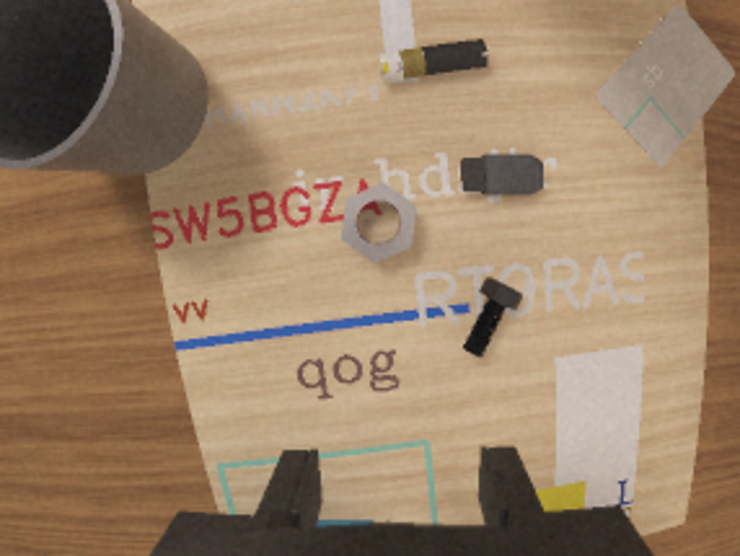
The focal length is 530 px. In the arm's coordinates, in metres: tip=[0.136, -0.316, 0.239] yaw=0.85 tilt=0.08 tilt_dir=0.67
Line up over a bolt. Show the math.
Bolt: pixel (490, 314)
Spot straight below the gripper: (377, 325)
Gap right in the picture ≈ 0.055 m
Gap up in the picture ≈ 0.007 m
Picture right, in the arm's axes = (cos(yaw), sin(yaw)) = (cos(0.85), sin(0.85)) = (0.660, 0.751)
Picture up, in the arm's axes = (-sin(yaw), cos(yaw)) = (-0.751, 0.660)
Move = gap right × picture right + gap up × picture up = 0.055 × (0.660, 0.751) + 0.007 × (-0.751, 0.660) = (0.031, 0.046) m
Target = tip + move = (0.136, -0.316) + (0.031, 0.046) = (0.167, -0.270) m
Distance to move = √(0.031² + 0.046²) = 0.055 m
Lined up already (within 0.02 m)? 0.055 ≥ 0.02, so no
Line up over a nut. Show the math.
Nut: pixel (404, 223)
Spot straight below the gripper: (377, 325)
Gap right in the picture ≈ 0.013 m
Gap up in the picture ≈ 0.052 m
Picture right, in the arm's axes = (cos(yaw), sin(yaw)) = (cos(0.85), sin(0.85)) = (0.660, 0.751)
Picture up, in the arm's axes = (-sin(yaw), cos(yaw)) = (-0.751, 0.660)
Move = gap right × picture right + gap up × picture up = 0.013 × (0.660, 0.751) + 0.052 × (-0.751, 0.660) = (-0.030, 0.044) m
Target = tip + move = (0.136, -0.316) + (-0.030, 0.044) = (0.106, -0.272) m
Distance to move = √((-0.030)² + 0.044²) = 0.053 m
Lined up already (within 0.02 m)? 0.053 ≥ 0.02, so no
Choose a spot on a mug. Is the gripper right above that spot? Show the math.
Mug: pixel (60, 73)
Spot straight below the gripper: (377, 325)
Gap right in the picture ≈ -0.144 m
Gap up in the picture ≈ 0.133 m
Picture right, in the arm's axes = (cos(yaw), sin(yaw)) = (cos(0.85), sin(0.85)) = (0.660, 0.751)
Picture up, in the arm's axes = (-sin(yaw), cos(yaw)) = (-0.751, 0.660)
Move = gap right × picture right + gap up × picture up = -0.144 × (0.660, 0.751) + 0.133 × (-0.751, 0.660) = (-0.195, -0.020) m
Target = tip + move = (0.136, -0.316) + (-0.195, -0.020) = (-0.059, -0.336) m
Distance to move = √((-0.195)² + (-0.020)²) = 0.196 m
Lined up (within 0.02 m)? 0.196 ≥ 0.02, so no
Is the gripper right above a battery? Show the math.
Battery: pixel (433, 60)
Spot straight below the gripper: (377, 325)
Gap right in the picture ≈ 0.028 m
Gap up in the picture ≈ 0.127 m
Picture right, in the arm's axes = (cos(yaw), sin(yaw)) = (cos(0.85), sin(0.85)) = (0.660, 0.751)
Picture up, in the arm's axes = (-sin(yaw), cos(yaw)) = (-0.751, 0.660)
Move = gap right × picture right + gap up × picture up = 0.028 × (0.660, 0.751) + 0.127 × (-0.751, 0.660) = (-0.077, 0.105) m
Target = tip + move = (0.136, -0.316) + (-0.077, 0.105) = (0.059, -0.211) m
Distance to move = √((-0.077)² + 0.105²) = 0.130 m
Lined up (within 0.02 m)? 0.130 ≥ 0.02, so no
